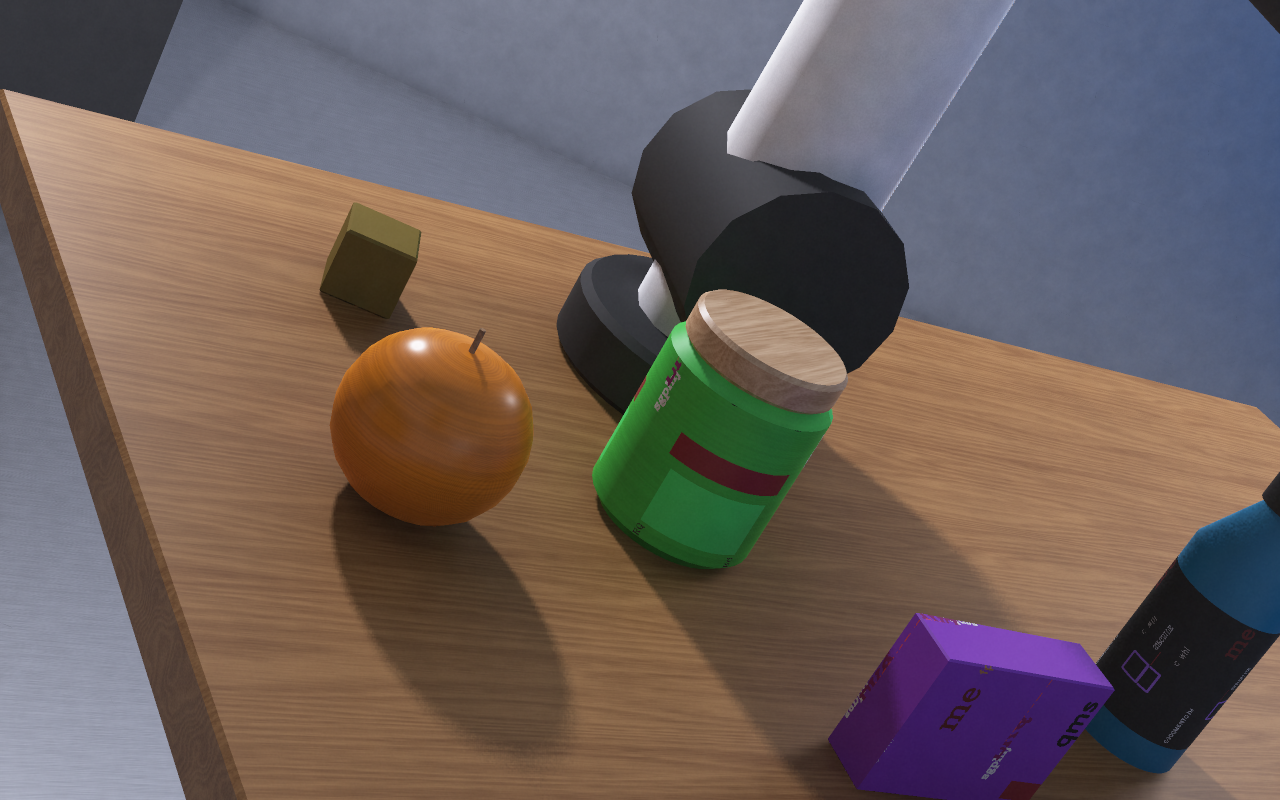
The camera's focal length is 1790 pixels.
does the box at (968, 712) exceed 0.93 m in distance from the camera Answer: No
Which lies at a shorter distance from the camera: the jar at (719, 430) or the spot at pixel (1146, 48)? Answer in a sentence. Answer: Comparing the jar at (719, 430) with the spot at pixel (1146, 48), the nearer to the camera is the jar at (719, 430).
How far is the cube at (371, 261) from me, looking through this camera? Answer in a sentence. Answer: The camera sees the cube at (371, 261) at a depth of 0.80 m.
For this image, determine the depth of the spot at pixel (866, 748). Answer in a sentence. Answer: Along the camera's viewing axis, the spot at pixel (866, 748) is 0.68 m out.
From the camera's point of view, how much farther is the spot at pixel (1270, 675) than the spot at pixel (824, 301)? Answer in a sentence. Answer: The depth of the spot at pixel (1270, 675) exceeds that of the spot at pixel (824, 301) by 0.14 m.
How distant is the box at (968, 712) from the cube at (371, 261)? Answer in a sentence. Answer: The real-world distance between the cube at (371, 261) and the box at (968, 712) is approximately 0.33 m.
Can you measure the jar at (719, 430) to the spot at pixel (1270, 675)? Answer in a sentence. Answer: From the jar at (719, 430) to the spot at pixel (1270, 675) it is 0.42 m.
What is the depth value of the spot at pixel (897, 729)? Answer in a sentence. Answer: In this image, the depth of the spot at pixel (897, 729) is roughly 0.66 m.
